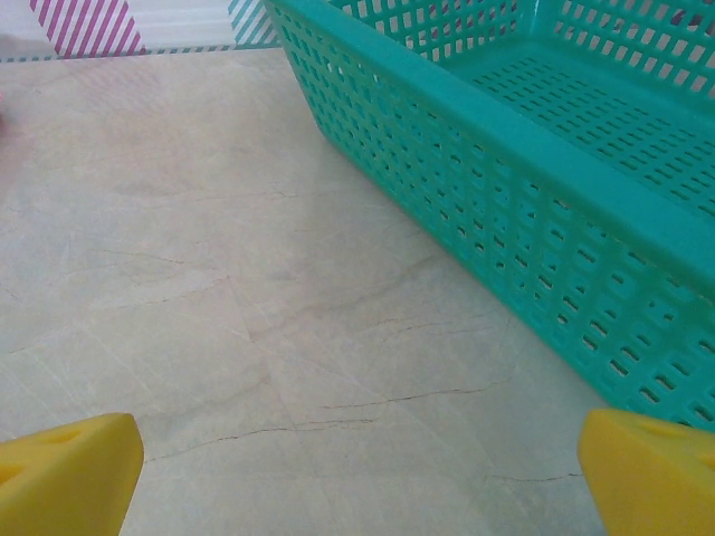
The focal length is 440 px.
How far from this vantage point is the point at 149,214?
0.813ft

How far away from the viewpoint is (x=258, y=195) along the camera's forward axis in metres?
0.253

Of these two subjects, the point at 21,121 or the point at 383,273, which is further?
the point at 21,121

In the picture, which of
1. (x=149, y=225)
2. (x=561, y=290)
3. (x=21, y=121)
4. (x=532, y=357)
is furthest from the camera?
(x=21, y=121)

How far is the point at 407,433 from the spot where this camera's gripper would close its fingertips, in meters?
0.076

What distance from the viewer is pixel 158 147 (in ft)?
0.952

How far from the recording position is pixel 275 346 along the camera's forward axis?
7.42 inches

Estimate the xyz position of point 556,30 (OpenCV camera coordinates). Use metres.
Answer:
(0.149, -0.174, 0.317)

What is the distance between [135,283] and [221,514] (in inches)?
4.74

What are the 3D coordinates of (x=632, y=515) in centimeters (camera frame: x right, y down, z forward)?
(5.0, 4.4, 7.7)

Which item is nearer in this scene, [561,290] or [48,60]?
[561,290]

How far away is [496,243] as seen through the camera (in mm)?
162

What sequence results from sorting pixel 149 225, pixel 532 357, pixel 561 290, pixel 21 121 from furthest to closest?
pixel 21 121 > pixel 149 225 > pixel 532 357 > pixel 561 290

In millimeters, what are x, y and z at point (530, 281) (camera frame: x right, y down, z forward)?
(64, 4, 156)

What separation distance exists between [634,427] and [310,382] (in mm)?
121

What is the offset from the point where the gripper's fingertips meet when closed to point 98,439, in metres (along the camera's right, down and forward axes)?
(-0.048, -0.004, -0.013)

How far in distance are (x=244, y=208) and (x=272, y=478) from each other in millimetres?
146

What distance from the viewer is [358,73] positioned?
6.72 inches

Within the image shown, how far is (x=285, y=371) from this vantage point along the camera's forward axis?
0.594 feet

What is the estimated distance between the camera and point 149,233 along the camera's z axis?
238mm

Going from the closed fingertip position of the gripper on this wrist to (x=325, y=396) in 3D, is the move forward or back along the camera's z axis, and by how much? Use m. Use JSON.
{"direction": "forward", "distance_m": 0.080}

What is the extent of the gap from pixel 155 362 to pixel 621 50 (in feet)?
1.105

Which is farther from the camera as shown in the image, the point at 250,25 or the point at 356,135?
the point at 250,25

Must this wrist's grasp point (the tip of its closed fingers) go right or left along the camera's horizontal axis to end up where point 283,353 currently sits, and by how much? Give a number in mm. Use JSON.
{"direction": "left", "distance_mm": 31}

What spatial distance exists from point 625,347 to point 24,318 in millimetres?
250

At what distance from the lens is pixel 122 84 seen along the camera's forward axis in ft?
1.154

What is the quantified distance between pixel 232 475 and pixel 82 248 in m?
0.154
